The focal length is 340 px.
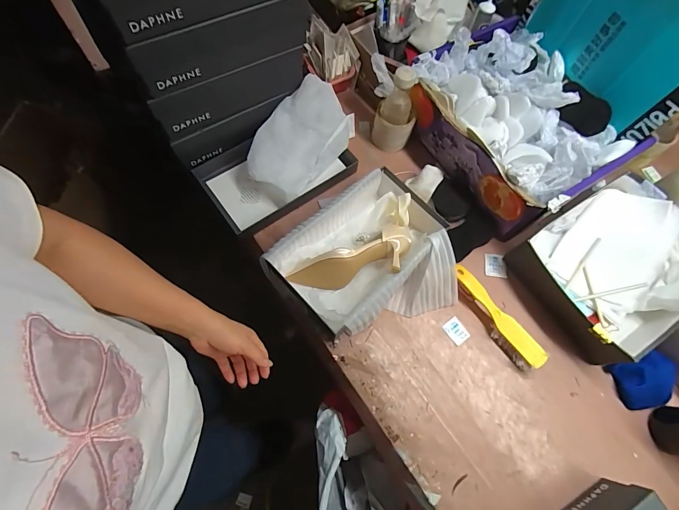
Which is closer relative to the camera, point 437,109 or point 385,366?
point 385,366

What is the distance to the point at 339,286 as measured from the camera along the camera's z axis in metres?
0.641

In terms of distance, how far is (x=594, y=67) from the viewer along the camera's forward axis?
0.684 m

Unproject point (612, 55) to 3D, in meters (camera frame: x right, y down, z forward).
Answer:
(0.513, -0.374, 0.648)

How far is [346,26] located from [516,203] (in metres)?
0.543

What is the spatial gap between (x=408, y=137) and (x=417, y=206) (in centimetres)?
22.1

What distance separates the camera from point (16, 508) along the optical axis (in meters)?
0.203

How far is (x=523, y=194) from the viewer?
62.4 cm

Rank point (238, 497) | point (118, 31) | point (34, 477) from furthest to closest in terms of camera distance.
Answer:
1. point (238, 497)
2. point (118, 31)
3. point (34, 477)

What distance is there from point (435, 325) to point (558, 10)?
69.0 centimetres

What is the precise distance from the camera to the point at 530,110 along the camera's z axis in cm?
64.2

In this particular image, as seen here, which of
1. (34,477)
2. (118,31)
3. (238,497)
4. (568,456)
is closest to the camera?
(34,477)

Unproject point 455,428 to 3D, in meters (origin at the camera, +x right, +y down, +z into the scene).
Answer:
(0.201, 0.300, 0.597)

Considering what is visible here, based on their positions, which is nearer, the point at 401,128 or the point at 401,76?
the point at 401,76

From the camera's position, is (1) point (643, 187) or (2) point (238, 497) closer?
(1) point (643, 187)

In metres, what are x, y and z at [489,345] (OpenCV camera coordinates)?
(0.284, 0.171, 0.651)

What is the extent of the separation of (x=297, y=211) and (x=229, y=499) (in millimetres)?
993

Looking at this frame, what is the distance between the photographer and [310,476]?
1107 millimetres

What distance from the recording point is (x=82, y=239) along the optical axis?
0.386 meters

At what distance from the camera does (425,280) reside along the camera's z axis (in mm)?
637

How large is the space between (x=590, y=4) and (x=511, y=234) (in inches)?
17.74

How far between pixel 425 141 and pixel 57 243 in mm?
688

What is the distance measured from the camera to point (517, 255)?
676mm
